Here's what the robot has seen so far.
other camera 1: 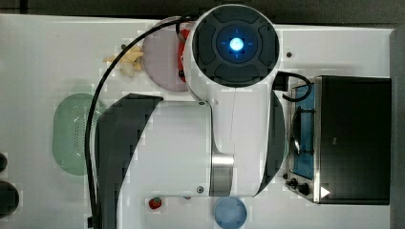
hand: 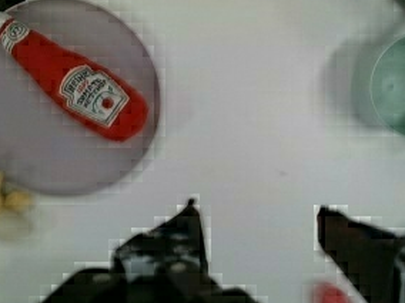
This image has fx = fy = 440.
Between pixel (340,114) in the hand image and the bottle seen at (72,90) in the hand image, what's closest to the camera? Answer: The bottle seen at (72,90) in the hand image.
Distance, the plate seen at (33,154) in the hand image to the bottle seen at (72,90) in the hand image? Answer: 10.3 centimeters.
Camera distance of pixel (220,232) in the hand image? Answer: 55.8 centimeters.
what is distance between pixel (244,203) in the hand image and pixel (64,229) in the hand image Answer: 22.7 centimeters.
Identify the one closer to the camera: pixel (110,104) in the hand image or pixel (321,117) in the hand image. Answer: Pixel (110,104) in the hand image.
